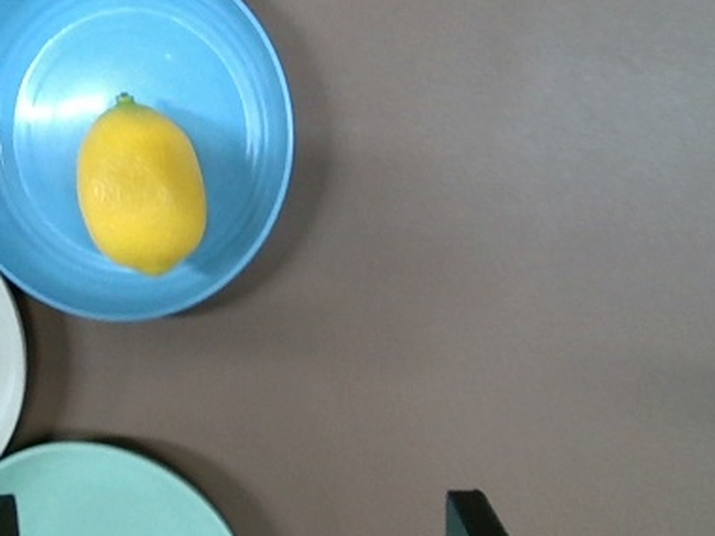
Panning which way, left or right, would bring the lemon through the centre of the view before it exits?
left
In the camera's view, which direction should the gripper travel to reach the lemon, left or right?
left
